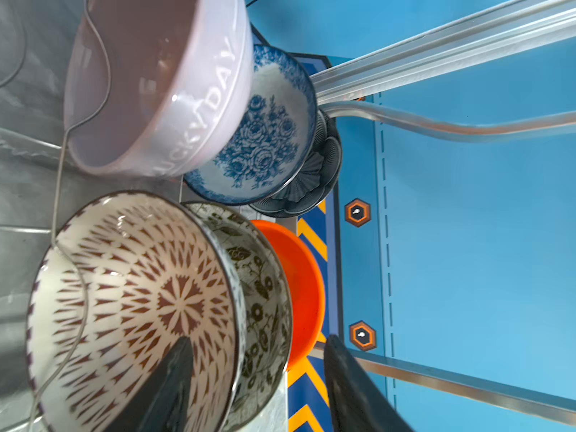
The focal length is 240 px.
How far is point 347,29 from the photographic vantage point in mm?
351

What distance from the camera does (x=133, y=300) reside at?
0.135 metres

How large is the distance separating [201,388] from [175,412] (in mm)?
44

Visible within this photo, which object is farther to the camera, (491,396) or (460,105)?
(460,105)

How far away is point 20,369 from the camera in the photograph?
0.405 feet

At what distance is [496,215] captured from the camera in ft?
1.193

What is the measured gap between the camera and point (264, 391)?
0.418ft

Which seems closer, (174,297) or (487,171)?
(174,297)

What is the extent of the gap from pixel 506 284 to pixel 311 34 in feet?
1.359

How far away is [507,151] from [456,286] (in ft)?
0.602

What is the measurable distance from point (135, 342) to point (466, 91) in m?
0.482

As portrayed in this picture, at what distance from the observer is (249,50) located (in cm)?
10.4

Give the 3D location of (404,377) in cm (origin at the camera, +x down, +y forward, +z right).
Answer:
(13.6, 23.8, 10.4)

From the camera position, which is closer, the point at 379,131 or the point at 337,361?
the point at 337,361

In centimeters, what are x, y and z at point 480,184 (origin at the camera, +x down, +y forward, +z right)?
(-4.2, 37.2, 26.4)

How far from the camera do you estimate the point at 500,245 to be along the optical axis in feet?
1.187

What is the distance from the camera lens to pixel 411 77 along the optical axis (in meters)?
0.402

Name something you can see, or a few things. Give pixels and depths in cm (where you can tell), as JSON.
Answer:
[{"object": "blue-and-white floral bowl", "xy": [265, 146], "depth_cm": 22.6}, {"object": "pale lilac bowl", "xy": [152, 94]}, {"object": "leaf-patterned bowl", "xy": [258, 292], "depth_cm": 16.8}, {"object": "dark blue petal-shaped bowl", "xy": [318, 179], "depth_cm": 28.0}, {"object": "orange bowl", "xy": [303, 285], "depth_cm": 19.9}, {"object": "lattice-patterned bowl", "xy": [145, 292], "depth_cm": 13.7}]
